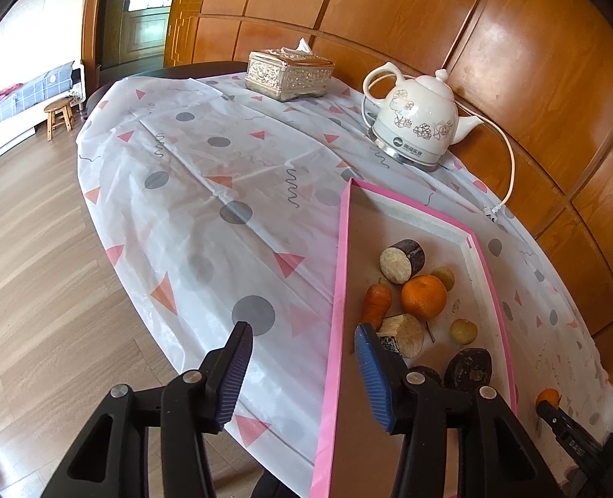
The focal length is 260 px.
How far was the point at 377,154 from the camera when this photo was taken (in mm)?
385

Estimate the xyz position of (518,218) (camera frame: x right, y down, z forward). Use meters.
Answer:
(0.481, -0.077, 0.429)

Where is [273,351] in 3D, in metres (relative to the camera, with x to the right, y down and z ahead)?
(-0.022, 0.070, 0.164)

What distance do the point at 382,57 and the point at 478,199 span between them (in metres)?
0.404

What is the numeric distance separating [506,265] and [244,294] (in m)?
0.408

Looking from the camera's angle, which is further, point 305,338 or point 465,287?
point 465,287

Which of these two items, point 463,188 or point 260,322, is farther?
point 463,188

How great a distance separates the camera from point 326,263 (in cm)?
22.3

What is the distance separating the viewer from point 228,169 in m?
0.269

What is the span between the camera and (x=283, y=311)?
7.19 inches

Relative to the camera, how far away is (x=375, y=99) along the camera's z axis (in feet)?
1.371

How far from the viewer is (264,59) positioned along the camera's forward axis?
1.341 ft

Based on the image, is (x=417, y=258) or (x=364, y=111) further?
(x=364, y=111)

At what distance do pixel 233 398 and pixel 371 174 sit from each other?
1.088ft

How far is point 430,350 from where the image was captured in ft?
0.631

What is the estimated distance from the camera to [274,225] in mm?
233

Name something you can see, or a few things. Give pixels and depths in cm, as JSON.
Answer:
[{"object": "silver tissue box", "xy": [287, 75], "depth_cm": 41.8}, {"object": "carrot", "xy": [375, 301], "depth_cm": 18.8}, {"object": "white electric kettle", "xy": [414, 122], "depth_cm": 36.6}, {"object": "tray", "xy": [338, 303], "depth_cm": 17.5}]

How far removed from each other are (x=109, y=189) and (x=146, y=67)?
3631 millimetres
